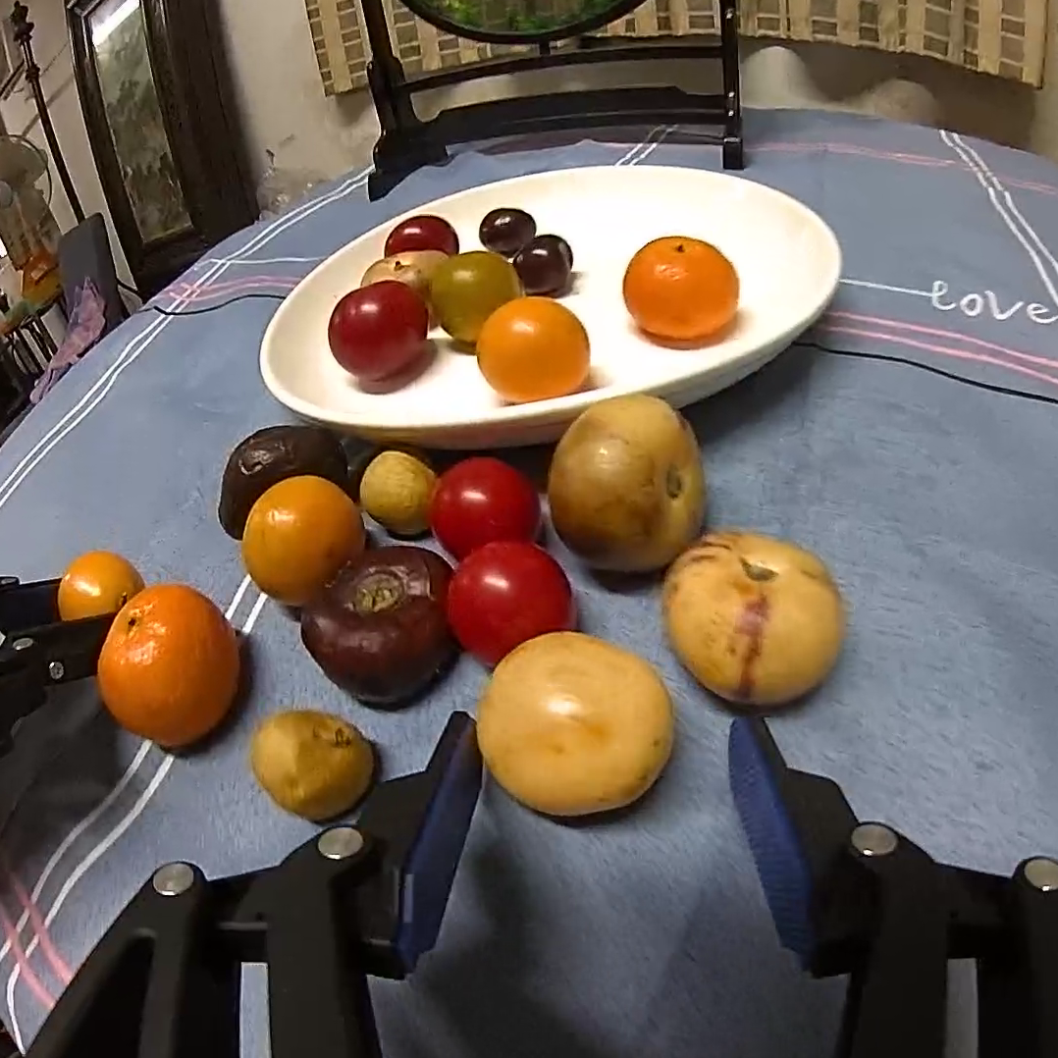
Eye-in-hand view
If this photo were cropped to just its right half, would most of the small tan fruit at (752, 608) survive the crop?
Yes.
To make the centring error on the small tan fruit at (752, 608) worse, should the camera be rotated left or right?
Left.
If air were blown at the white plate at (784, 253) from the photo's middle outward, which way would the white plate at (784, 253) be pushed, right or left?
Right.
